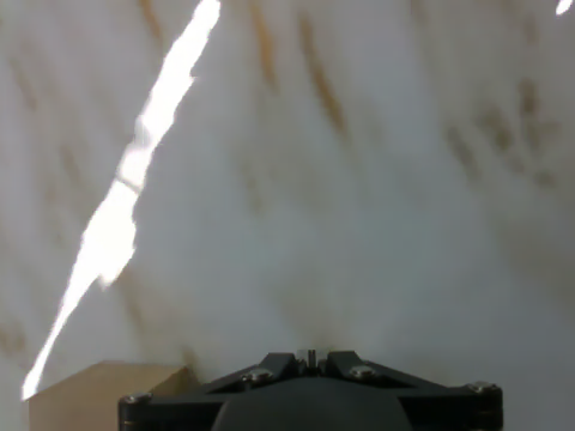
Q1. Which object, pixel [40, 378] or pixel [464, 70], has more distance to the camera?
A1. pixel [40, 378]

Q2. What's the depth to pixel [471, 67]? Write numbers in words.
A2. two hundred seventy millimetres

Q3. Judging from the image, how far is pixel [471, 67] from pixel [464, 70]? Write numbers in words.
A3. four millimetres

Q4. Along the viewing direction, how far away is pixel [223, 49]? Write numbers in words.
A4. three hundred ten millimetres

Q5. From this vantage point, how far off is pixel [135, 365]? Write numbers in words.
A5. three hundred thirty-six millimetres

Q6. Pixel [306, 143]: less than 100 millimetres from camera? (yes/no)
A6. no

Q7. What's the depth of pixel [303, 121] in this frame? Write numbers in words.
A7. two hundred ninety-nine millimetres

